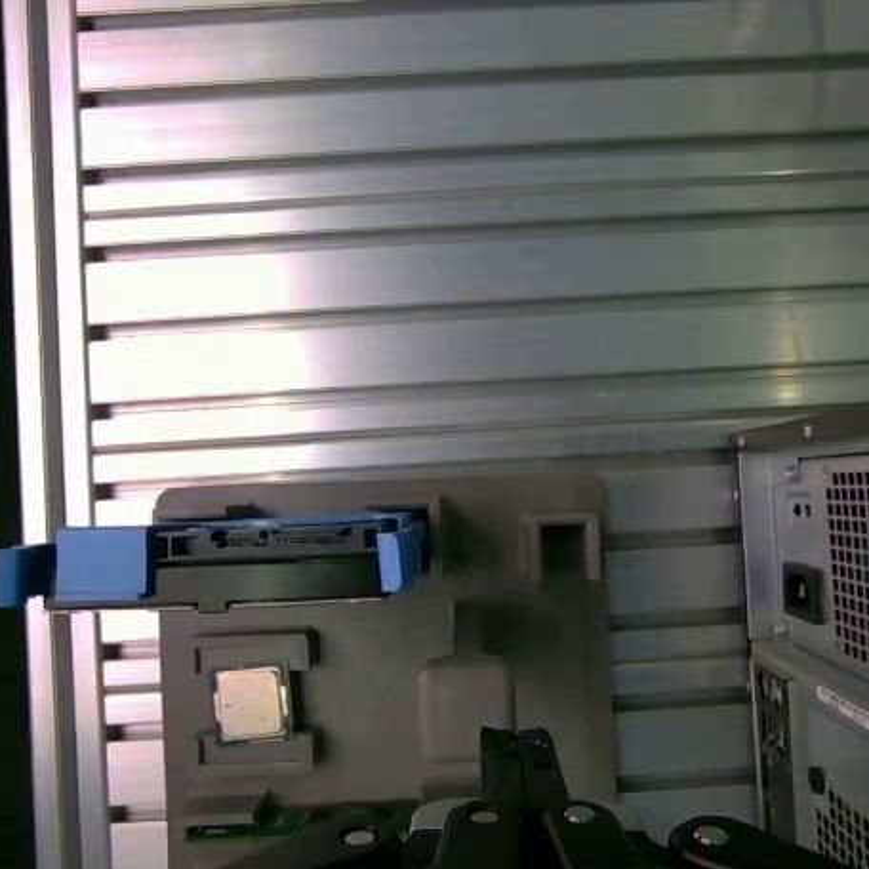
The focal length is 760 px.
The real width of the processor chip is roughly 35 mm.
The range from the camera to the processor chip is 350 mm.
